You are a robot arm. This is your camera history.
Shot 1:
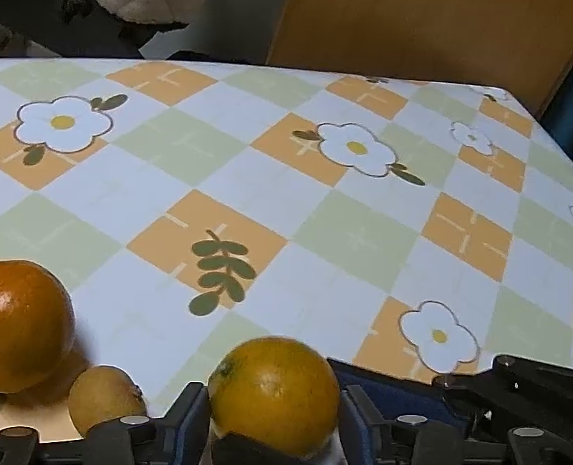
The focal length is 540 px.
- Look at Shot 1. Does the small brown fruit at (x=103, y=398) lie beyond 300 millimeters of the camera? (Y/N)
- N
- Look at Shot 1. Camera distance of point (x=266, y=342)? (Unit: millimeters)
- 162 millimeters
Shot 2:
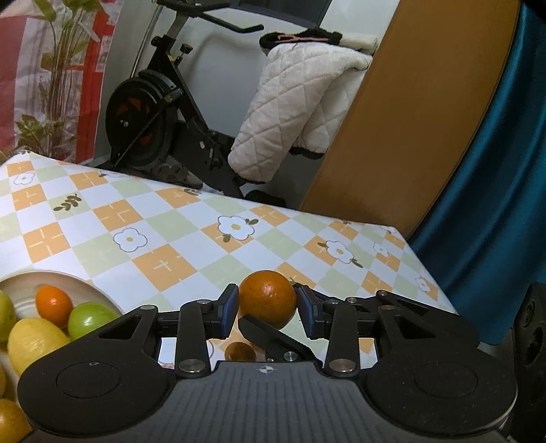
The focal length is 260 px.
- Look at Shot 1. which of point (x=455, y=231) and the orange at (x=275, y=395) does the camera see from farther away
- point (x=455, y=231)
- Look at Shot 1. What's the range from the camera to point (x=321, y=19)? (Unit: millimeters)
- 537 millimeters
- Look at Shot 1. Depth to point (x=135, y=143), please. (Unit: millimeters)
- 283 millimeters
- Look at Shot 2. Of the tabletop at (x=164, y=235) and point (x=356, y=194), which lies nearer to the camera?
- the tabletop at (x=164, y=235)
